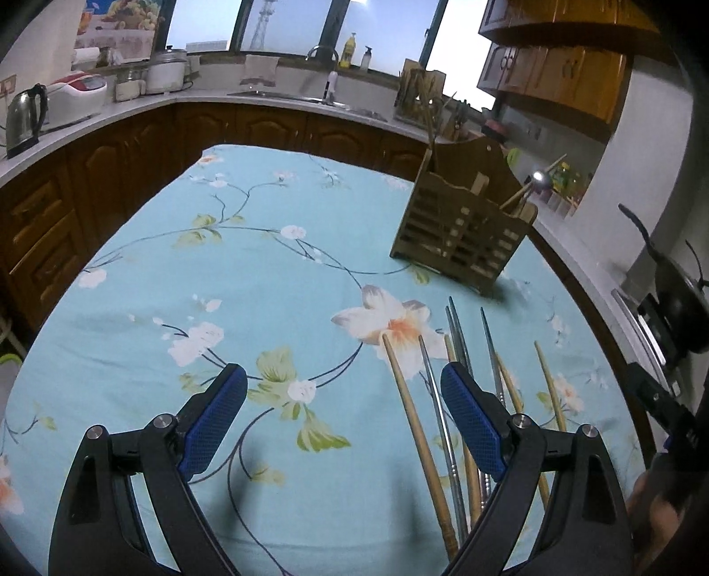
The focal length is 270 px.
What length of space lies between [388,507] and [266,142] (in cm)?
136.8

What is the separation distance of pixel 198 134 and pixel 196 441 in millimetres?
1467

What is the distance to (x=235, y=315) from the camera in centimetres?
21.3

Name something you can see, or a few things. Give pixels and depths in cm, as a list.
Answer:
- desk (186,275): 22.9 cm

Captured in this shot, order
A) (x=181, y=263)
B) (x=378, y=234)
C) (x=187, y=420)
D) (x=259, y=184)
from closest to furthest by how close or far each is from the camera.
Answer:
1. (x=187, y=420)
2. (x=181, y=263)
3. (x=378, y=234)
4. (x=259, y=184)

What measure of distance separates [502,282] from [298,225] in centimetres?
31.2

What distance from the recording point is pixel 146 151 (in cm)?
88.5

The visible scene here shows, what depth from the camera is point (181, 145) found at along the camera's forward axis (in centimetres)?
109.3

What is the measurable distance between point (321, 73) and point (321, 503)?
1.89 metres

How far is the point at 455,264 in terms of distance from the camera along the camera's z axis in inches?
12.55

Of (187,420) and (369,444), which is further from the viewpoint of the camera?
(369,444)

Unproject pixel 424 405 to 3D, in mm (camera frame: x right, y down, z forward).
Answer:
(65, 90, 195)

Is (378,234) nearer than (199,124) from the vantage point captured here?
Yes

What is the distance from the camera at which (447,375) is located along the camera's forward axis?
105 mm

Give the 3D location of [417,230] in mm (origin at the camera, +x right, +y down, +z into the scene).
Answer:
(89, -71, 307)

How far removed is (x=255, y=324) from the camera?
0.21 metres

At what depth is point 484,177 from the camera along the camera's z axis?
0.25 meters

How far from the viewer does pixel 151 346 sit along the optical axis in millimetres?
168
